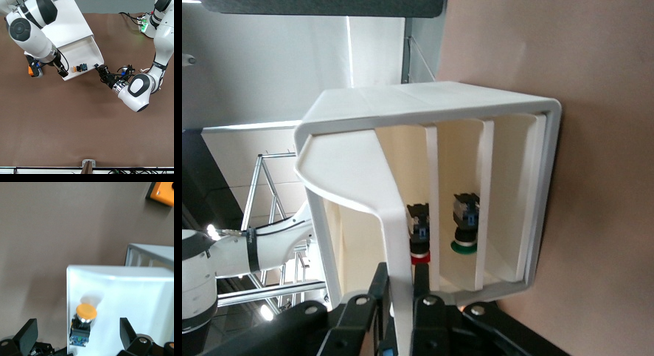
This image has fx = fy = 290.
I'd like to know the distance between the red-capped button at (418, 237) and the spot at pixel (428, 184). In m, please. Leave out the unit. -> 0.073
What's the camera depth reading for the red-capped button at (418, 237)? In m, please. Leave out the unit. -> 0.364
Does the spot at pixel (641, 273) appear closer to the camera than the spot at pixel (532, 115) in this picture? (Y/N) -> Y.
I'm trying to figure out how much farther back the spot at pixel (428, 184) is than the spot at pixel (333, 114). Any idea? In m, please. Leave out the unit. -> 0.047
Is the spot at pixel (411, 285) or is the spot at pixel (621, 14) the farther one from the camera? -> spot at pixel (621, 14)
